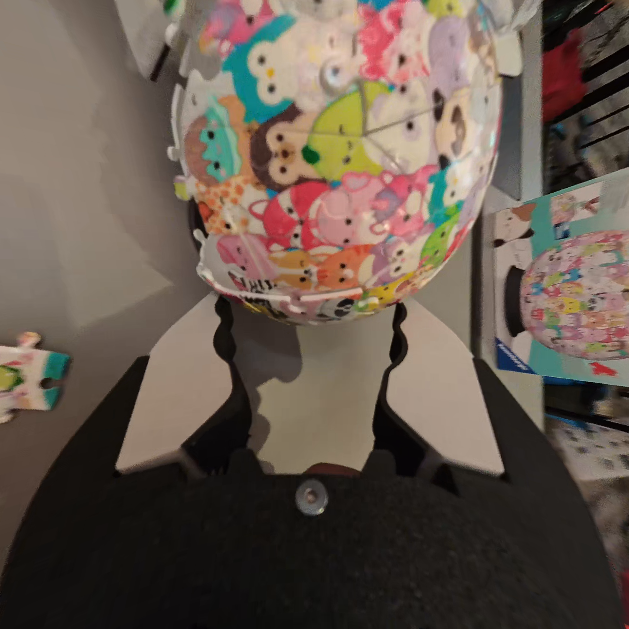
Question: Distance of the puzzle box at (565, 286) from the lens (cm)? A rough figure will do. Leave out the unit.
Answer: 26

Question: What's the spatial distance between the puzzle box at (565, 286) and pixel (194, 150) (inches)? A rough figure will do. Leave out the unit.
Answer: 14

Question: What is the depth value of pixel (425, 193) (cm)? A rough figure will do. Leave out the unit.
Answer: 6

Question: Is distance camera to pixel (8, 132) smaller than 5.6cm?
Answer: No

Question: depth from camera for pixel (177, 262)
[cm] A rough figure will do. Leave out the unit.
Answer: 15

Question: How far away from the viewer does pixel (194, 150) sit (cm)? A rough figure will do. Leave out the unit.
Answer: 6

